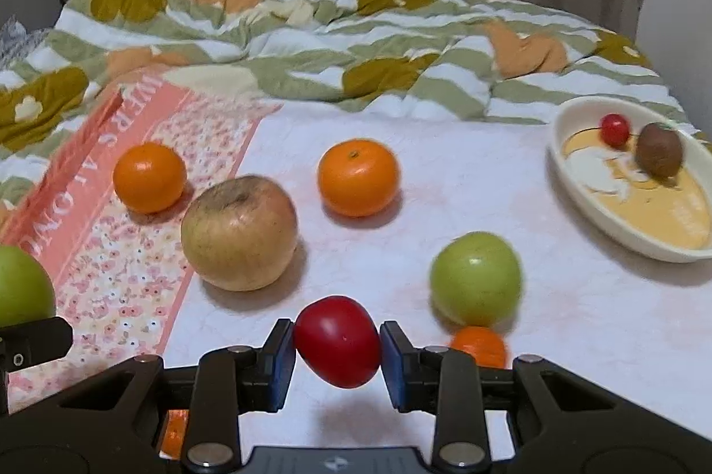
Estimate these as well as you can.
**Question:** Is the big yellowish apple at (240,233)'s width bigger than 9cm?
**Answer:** no

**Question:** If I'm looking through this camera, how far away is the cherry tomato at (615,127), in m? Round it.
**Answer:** It's about 0.33m away.

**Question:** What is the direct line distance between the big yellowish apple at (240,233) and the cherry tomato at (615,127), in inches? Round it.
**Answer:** That's roughly 14in.

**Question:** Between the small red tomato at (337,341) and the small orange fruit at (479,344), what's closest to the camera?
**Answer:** The nearer one is the small red tomato.

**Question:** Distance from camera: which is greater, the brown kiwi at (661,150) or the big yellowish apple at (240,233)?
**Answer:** The brown kiwi is farther.

